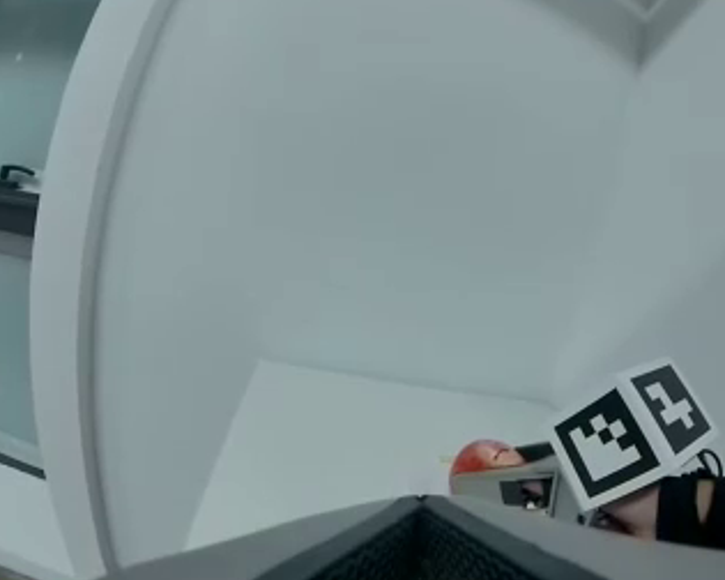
What's the length of the vector from the apple at pixel [482, 456] to the spot at pixel [281, 403] (mm)? No need to be exact. Digits only.
Answer:
283
Estimate depth: the spot at pixel [576, 203]. Give it in mm. No need to be exact. Digits only.
Answer:
634
checking depth order, the spot at pixel [601, 544] or the apple at pixel [482, 456] nearer the camera?
Answer:
spot at pixel [601, 544]
depth from camera for the spot at pixel [339, 272]
Give it in mm. No need to be exact. Digits only.
Answer:
612
